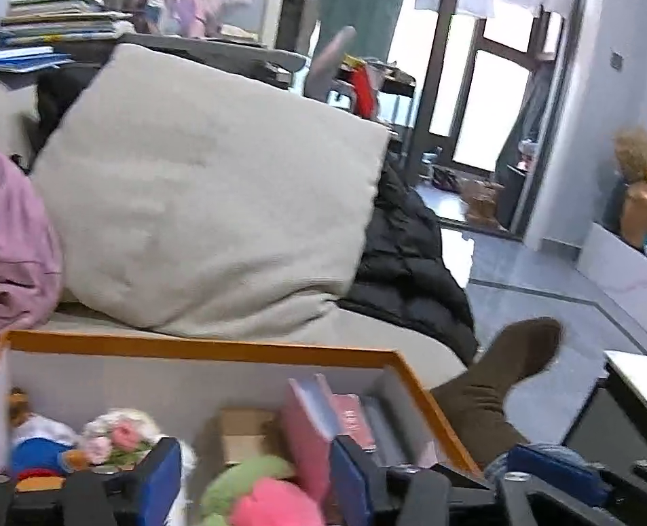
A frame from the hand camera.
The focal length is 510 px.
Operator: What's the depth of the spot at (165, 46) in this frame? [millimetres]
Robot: 1119 mm
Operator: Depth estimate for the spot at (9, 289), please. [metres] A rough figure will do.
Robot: 0.44 m
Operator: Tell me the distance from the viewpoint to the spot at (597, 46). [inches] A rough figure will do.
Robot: 95 in
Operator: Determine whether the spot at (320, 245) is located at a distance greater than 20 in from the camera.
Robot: yes
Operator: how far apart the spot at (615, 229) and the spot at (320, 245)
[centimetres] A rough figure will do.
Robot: 266 cm
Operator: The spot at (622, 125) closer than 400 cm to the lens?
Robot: yes
